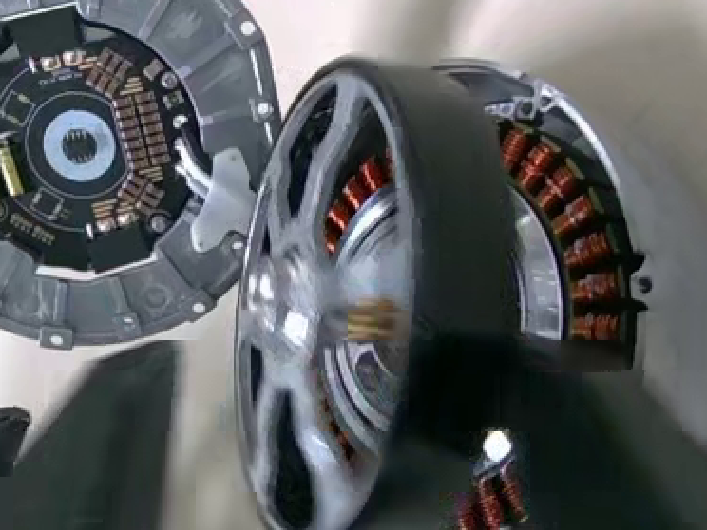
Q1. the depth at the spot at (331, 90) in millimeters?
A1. 119mm

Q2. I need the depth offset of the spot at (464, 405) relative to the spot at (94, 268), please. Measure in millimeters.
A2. -53mm

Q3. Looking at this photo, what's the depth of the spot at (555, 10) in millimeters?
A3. 161mm

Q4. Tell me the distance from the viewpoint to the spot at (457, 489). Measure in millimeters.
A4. 98mm

